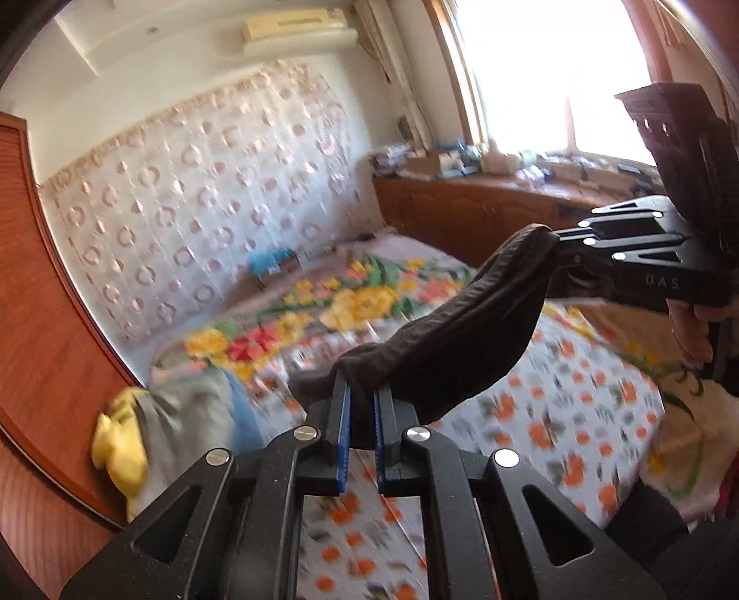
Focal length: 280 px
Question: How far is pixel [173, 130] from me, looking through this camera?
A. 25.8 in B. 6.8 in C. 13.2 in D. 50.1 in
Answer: D.

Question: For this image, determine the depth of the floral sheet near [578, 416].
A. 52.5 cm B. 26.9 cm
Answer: B.

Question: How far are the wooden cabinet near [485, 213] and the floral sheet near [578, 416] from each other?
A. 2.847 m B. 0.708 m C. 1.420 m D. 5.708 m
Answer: C.

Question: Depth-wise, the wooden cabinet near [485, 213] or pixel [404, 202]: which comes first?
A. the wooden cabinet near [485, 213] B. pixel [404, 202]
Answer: A.

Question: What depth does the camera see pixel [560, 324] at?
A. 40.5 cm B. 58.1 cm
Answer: A.

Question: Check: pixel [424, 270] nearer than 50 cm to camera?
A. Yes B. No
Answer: B.

